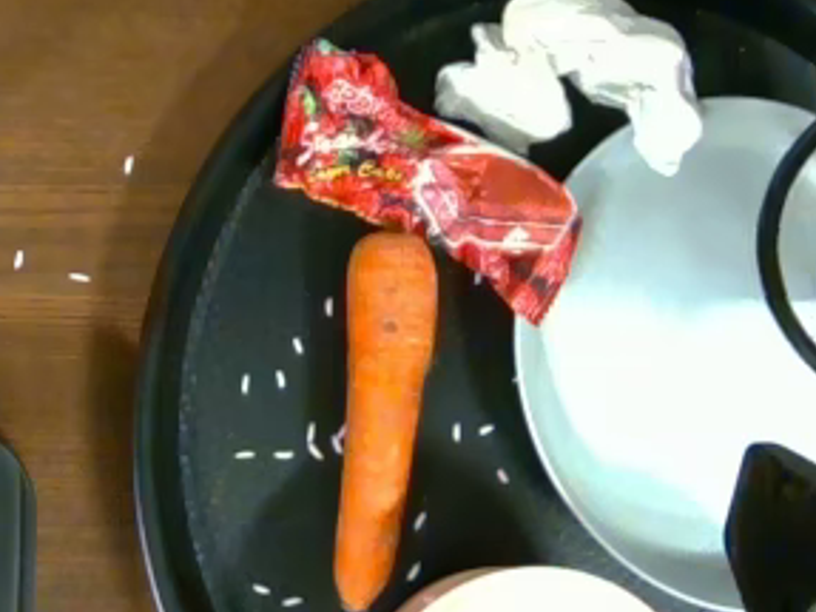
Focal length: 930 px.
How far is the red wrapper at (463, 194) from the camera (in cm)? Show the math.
Actual span: about 11.4 cm
Opposite edges: (288, 101), (574, 254)
Span in the image = sqrt((574 - 288)^2 + (254 - 101)^2) = 324 px
Depth = focal length * actual span / span in the image = 930 * 11.4 / 324 = 32.7 cm
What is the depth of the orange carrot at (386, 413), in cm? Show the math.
Actual span: about 12.6 cm
Opposite edges: (377, 597), (395, 233)
Span in the image = sqrt((395 - 377)^2 + (597 - 233)^2) = 364 px
Depth = focal length * actual span / span in the image = 930 * 12.6 / 364 = 32.2 cm
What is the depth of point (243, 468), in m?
0.33
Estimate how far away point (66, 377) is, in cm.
32.6
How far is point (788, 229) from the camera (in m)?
0.36
